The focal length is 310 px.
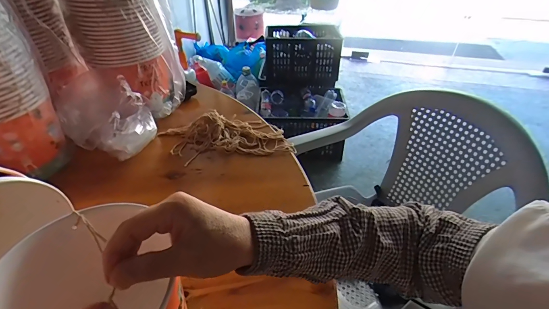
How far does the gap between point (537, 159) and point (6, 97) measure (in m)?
1.003

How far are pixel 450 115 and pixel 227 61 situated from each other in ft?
6.226

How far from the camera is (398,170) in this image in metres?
0.932

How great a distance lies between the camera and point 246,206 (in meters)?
0.500

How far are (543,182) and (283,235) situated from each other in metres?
0.712

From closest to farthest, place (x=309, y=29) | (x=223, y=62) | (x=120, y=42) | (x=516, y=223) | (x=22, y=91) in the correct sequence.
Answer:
(x=516, y=223) < (x=22, y=91) < (x=120, y=42) < (x=309, y=29) < (x=223, y=62)

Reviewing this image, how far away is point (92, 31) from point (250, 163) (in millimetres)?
380

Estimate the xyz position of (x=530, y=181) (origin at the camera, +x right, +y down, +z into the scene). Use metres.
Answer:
(0.567, 0.059, 0.676)

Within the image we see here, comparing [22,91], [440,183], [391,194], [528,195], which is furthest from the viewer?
[391,194]

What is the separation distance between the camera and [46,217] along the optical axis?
453mm

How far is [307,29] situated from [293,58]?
252mm

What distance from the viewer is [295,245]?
0.270m

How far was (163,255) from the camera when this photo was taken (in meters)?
0.230

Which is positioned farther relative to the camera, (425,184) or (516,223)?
(425,184)

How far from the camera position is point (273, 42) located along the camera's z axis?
68.25 inches

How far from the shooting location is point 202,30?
258.2 centimetres

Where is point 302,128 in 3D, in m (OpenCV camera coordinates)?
(0.143, -0.133, 1.585)

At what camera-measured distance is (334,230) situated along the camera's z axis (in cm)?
30.1

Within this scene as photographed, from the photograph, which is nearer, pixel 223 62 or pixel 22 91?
pixel 22 91

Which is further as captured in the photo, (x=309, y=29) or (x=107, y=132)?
(x=309, y=29)

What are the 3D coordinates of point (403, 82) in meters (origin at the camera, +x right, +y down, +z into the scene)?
(1.128, -0.631, 2.664)

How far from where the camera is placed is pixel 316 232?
28.9 cm

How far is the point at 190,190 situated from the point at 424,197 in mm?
675
